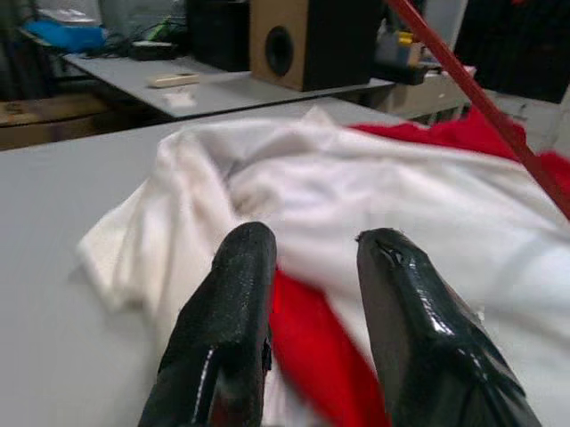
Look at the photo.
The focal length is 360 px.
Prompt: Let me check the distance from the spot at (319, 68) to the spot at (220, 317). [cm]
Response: About 92.0 cm

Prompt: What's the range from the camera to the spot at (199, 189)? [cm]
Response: About 28.2 cm

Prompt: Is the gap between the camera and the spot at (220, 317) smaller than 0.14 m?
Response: Yes

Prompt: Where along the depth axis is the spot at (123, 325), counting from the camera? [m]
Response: About 0.246 m

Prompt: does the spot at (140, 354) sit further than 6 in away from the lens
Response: Yes

